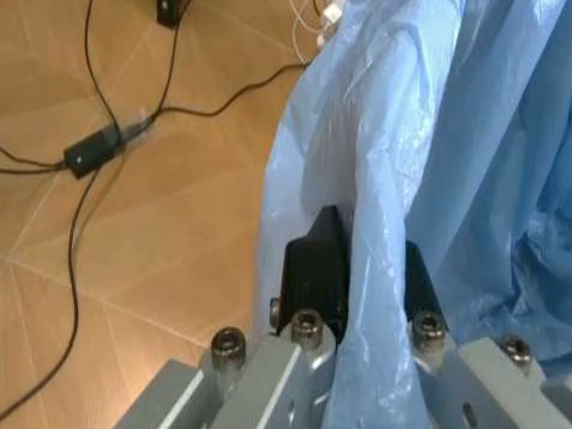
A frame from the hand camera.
Input: What's the distance from my viewpoint to the surface at (206,319)? Use cm.
Output: 85.1 centimetres
Input: Could you estimate how far the surface at (60,137) is from the camera? Use cm.
Output: 94.8 centimetres
Input: What's the depth to the surface at (4,101)? Use cm.
Output: 95.2 centimetres
Input: Which is the far one, the surface at (199,270) or the surface at (12,1)?
Output: The surface at (12,1)
Input: Please tell me the depth of the surface at (142,83) as seen from the camera. Use cm.
Output: 106.8 centimetres
Input: What's the camera depth reading for the surface at (276,89)? Use cm.
Output: 117.9 centimetres
